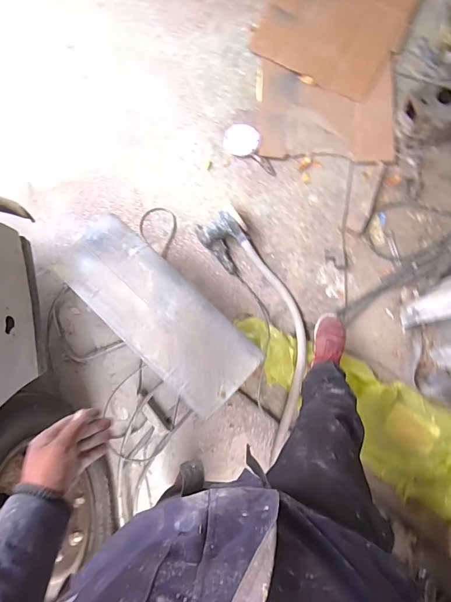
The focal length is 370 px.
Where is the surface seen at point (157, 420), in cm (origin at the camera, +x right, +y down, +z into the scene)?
(-24.8, 43.5, 134.2)

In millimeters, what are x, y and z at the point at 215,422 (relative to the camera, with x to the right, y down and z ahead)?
(-36, 451, 1378)

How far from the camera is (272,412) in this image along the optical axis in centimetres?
137.6

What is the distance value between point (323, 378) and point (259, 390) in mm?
333

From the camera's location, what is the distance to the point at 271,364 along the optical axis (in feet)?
4.370

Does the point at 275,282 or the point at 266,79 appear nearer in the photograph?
the point at 275,282

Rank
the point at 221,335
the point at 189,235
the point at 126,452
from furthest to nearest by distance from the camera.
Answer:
the point at 189,235 > the point at 126,452 > the point at 221,335

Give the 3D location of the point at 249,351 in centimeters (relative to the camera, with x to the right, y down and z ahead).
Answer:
(6.5, 13.8, 101.1)

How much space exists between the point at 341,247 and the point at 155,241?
74.2 centimetres

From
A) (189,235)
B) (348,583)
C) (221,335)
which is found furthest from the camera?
(189,235)

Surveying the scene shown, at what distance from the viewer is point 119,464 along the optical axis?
4.344 ft

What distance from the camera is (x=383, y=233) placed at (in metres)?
1.469

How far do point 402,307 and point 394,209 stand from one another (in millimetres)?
410

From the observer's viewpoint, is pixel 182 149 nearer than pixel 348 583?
No

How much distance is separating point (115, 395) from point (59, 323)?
363mm

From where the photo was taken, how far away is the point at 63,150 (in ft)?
5.238

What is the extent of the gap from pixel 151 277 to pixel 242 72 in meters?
1.087

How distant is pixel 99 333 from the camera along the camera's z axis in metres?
1.442

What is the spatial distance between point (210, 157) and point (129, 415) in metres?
1.079

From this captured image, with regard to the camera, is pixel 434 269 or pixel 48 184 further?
pixel 48 184

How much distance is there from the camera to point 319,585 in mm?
276

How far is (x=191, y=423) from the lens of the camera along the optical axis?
4.533 ft

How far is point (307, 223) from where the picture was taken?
1477 mm
